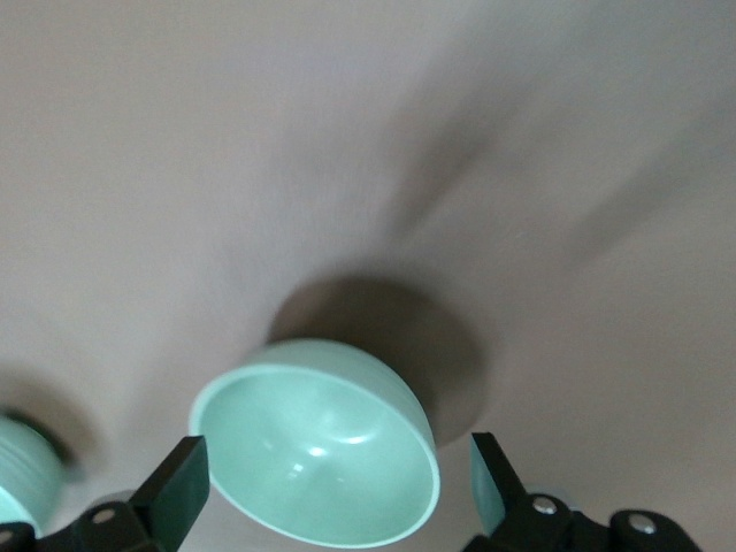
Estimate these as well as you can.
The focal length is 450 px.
**How much distance separates the camera from pixel (277, 231)?
a) 23 cm b) 13 cm c) 7 cm**
a

**Is pixel (257, 248) more remote from the camera than the green bowl @ (315, 442)?
a) Yes b) No**
b

**Estimate the distance between the camera and pixel (155, 78).
a) 15 cm b) 10 cm c) 21 cm d) 30 cm**
c

**When you look at this picture and think about how far things are from the camera, which would you say is nearer, pixel (513, 482) or pixel (258, 431)?
a) pixel (513, 482) b) pixel (258, 431)**
a

**Compare pixel (211, 322) with pixel (25, 437): which one is closer to the camera?
a) pixel (211, 322) b) pixel (25, 437)**
a

